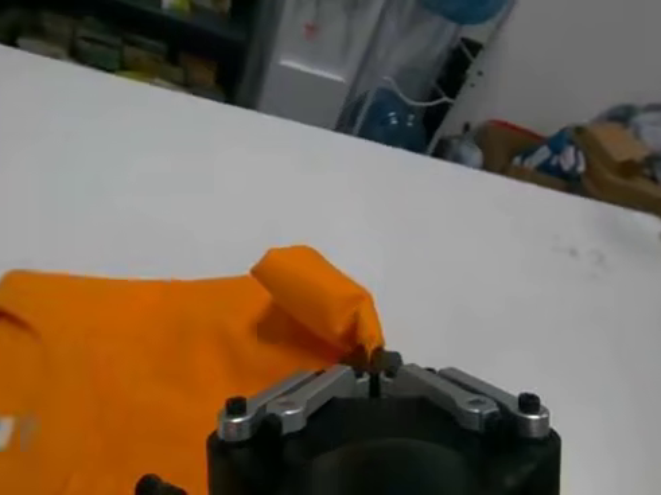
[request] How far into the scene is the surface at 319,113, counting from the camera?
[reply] 160.4 cm.
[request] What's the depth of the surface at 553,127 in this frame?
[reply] 216.7 cm.
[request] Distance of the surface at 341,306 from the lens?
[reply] 26.5 cm.
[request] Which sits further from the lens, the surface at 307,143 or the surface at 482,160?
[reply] The surface at 482,160.
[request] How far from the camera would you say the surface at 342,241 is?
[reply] 45.0 cm.
